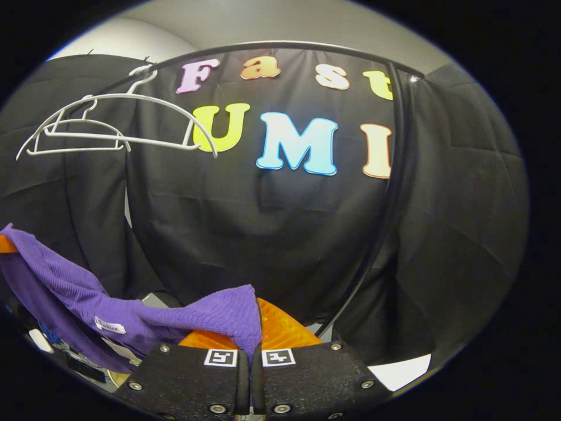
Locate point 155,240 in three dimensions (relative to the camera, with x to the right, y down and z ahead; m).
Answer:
(-0.752, 0.208, 0.939)

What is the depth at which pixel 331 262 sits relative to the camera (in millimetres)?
874

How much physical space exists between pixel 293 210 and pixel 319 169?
0.23 metres

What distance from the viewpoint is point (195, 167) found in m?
0.83

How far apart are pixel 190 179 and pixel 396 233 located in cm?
103.3

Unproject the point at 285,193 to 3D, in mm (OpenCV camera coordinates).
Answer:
(23, -85, 812)

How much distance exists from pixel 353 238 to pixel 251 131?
0.73 m

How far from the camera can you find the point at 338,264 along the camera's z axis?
876 millimetres

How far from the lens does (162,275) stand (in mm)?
1039

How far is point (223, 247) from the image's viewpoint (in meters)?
0.89

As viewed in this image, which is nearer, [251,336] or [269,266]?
[251,336]

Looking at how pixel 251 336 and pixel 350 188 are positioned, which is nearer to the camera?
pixel 251 336

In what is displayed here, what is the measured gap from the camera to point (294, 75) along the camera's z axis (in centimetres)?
71.7

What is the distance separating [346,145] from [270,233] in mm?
570

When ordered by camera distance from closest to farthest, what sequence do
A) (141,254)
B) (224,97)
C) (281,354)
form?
(281,354), (224,97), (141,254)

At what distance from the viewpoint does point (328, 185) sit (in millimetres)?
796

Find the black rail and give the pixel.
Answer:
(284, 45)

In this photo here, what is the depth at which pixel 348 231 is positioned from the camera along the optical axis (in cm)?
82.6
